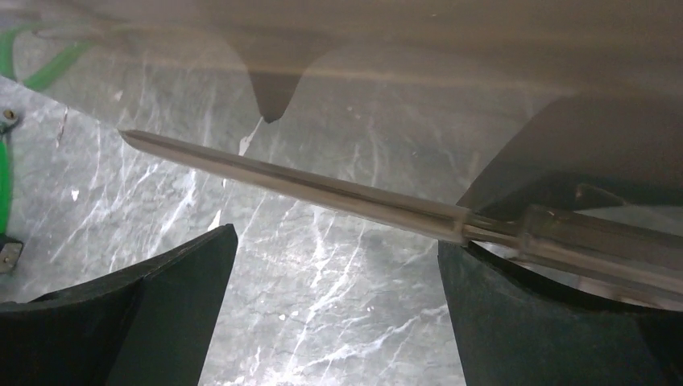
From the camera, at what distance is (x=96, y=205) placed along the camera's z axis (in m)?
0.330

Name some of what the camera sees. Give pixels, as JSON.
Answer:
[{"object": "screwdriver", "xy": [323, 189]}]

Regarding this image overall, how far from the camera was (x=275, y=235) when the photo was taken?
25.9 cm

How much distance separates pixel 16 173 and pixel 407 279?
0.442m

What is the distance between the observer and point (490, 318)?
0.307 feet

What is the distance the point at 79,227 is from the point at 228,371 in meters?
0.212

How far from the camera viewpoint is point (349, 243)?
0.239 meters

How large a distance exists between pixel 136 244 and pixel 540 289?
1.055ft

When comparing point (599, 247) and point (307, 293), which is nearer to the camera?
point (599, 247)

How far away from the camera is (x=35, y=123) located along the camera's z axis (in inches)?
15.24

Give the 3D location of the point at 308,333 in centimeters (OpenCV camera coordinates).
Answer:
(-2.7, 9.7, 23.7)

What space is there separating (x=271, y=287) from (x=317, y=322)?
0.140ft

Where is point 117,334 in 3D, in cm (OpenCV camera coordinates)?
(-5.0, 3.1, 7.5)

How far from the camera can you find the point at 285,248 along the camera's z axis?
0.835 feet

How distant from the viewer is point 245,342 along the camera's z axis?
0.828 ft

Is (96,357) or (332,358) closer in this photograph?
(96,357)

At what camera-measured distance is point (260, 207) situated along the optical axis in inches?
10.53
